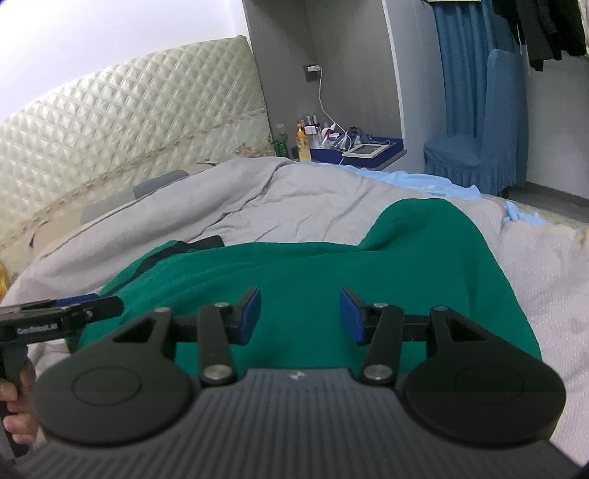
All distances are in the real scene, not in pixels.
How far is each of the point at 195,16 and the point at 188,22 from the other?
0.04 metres

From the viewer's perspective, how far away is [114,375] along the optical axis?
4.6cm

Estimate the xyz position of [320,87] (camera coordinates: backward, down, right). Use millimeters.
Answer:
(-1307, -766, 134)

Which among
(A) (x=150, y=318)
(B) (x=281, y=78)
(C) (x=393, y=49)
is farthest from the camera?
(B) (x=281, y=78)

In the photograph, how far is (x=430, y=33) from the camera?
1.20 meters

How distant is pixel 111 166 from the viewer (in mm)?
735

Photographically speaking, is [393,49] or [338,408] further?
[393,49]

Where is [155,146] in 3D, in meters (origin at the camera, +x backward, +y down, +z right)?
(-0.820, -0.290, -0.484)

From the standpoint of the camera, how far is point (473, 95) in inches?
54.42

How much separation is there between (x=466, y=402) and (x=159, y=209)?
0.61 m

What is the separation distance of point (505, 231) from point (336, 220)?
304 mm

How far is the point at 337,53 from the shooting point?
1.14 m

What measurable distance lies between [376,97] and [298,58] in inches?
17.22

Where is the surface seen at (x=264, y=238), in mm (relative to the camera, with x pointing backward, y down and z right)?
(-510, 14, -58)

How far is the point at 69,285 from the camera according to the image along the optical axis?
395 millimetres

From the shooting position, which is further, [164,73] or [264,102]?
[264,102]

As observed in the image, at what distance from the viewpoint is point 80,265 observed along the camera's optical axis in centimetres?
42.2

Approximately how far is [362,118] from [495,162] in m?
0.69

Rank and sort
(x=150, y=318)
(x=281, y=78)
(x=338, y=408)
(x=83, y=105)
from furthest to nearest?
(x=281, y=78), (x=83, y=105), (x=150, y=318), (x=338, y=408)

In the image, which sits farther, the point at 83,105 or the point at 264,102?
the point at 264,102

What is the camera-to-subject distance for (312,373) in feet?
0.19

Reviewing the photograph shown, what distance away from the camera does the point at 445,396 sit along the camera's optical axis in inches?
1.69

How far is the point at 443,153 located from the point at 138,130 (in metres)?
1.37
